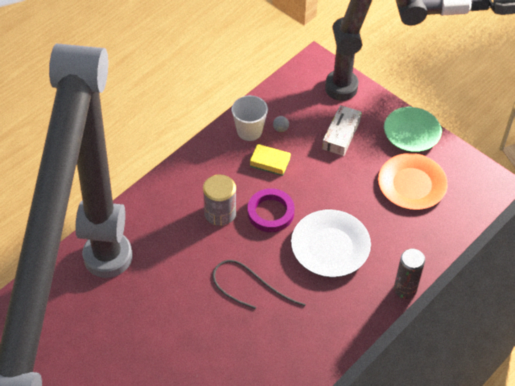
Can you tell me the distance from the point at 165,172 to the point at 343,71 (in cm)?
51.1

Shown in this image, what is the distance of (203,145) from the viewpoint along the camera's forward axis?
250.9cm

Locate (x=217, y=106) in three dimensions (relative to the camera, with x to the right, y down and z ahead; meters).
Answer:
(-0.140, -0.303, 3.549)

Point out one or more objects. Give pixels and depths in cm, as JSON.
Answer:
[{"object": "ball", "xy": [281, 124], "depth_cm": 250.6}]

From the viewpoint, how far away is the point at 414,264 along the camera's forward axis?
2.16 m

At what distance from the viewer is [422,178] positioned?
2.45 meters

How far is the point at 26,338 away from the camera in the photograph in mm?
1702

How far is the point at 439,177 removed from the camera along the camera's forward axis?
8.018 ft

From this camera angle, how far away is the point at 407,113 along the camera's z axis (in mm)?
2557

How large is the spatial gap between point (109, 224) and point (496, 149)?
68.12 inches

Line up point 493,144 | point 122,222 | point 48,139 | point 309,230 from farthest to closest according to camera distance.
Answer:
1. point 493,144
2. point 309,230
3. point 122,222
4. point 48,139

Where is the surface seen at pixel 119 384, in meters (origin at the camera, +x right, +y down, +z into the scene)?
(-0.291, 0.405, 2.136)

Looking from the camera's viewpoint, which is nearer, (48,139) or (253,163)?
(48,139)

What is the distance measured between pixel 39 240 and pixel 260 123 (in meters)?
0.85

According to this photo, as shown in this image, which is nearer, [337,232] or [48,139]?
[48,139]

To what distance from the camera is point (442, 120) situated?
3.52m

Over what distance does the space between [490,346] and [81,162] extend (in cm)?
120.8

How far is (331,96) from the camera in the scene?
2592mm
